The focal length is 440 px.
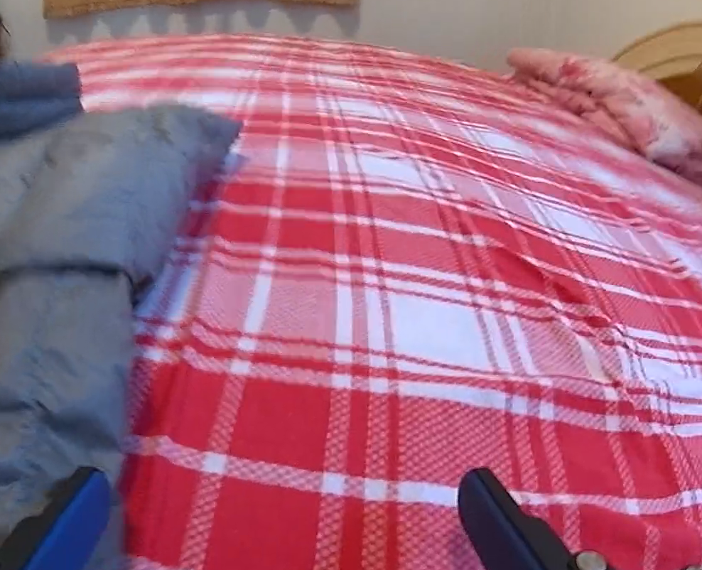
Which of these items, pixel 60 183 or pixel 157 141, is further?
pixel 157 141

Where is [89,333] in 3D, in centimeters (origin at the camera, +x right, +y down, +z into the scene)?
(-9.0, 1.5, 13.0)

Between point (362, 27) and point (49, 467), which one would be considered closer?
point (49, 467)

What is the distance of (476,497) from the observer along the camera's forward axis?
0.335 ft

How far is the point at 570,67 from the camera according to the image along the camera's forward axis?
0.896 meters

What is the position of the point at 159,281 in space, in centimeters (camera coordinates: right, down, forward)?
(-9.0, -0.3, 19.3)

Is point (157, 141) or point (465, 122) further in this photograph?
point (465, 122)

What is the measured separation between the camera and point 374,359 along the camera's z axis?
6.98 inches

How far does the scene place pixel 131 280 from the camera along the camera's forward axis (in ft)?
0.521

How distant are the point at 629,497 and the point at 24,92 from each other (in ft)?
1.592

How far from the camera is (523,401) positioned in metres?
0.174

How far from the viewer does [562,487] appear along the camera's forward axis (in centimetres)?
14.2

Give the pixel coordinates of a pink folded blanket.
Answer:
[628,106]

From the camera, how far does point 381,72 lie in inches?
29.57

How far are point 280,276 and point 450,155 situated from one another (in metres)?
0.270

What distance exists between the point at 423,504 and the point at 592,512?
0.244 feet

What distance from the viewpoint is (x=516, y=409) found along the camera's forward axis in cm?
17.0

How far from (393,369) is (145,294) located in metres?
0.114
